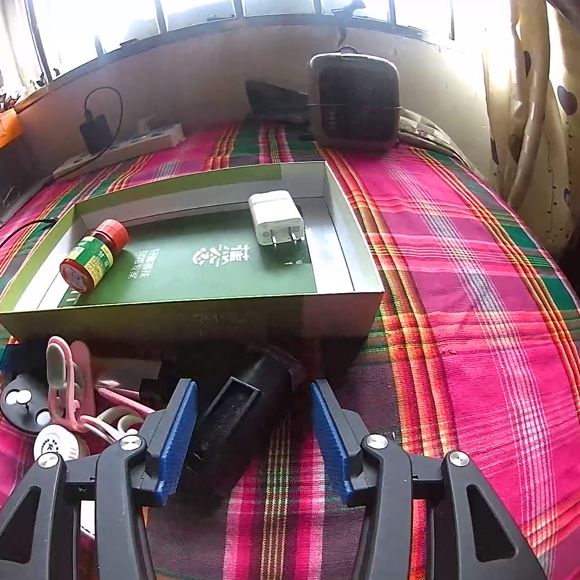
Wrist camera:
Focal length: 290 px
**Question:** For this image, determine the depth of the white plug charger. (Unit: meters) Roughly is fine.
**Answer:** Relative to the camera, the white plug charger sits at a depth of 0.18 m.

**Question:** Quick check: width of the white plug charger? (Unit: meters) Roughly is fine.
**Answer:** The physical width of the white plug charger comes out to 0.03 m.

